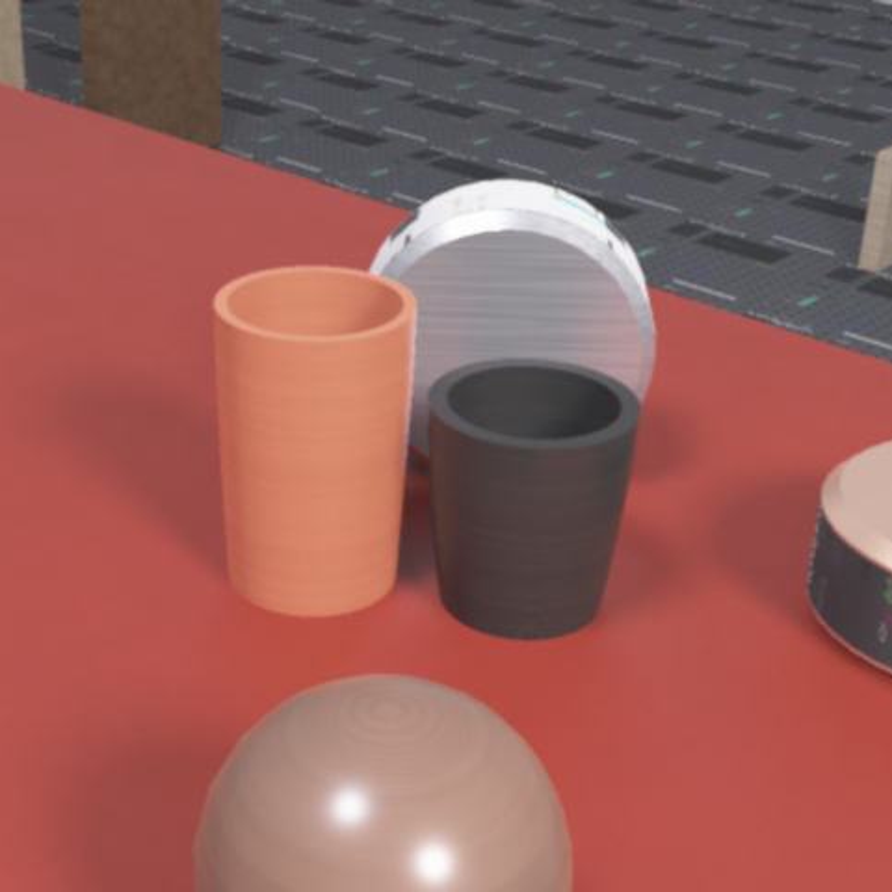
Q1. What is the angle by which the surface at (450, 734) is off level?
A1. Roughly 23 degrees.

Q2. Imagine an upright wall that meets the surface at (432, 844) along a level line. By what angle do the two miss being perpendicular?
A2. Roughly 49 degrees.

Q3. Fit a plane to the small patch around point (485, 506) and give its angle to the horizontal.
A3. Roughly 86 degrees.

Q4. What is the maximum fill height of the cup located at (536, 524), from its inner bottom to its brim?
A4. Roughly 5.3 centimeters.

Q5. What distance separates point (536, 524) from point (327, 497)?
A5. Roughly 5.2 centimeters.

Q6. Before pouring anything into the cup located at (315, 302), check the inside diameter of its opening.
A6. Roughly 4.4 centimeters.

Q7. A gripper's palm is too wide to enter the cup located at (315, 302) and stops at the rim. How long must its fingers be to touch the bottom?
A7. Roughly 7.3 centimeters.

